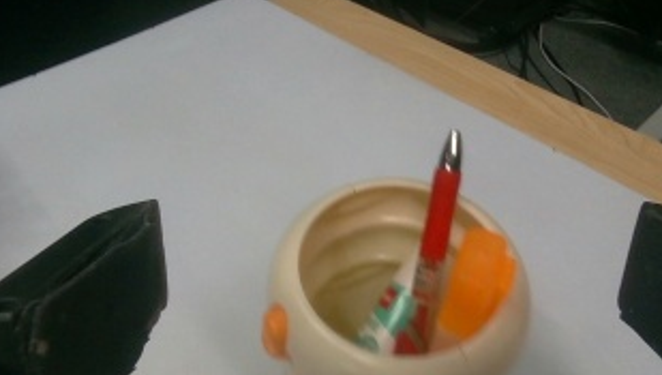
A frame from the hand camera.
(1) Okay, how far behind the spot at pixel x=320, y=206 does the spot at pixel x=549, y=243 sit? Round it. Write numbers in words.
Solution: ten centimetres
(2) Quick one: depth of the spot at pixel x=262, y=176? Round it. Write numbers in words.
Solution: thirty-five centimetres
(3) Can you measure the spot at pixel x=549, y=243 to the red pen located at x=433, y=230? Round it. Write numbers in words.
Solution: fifteen centimetres
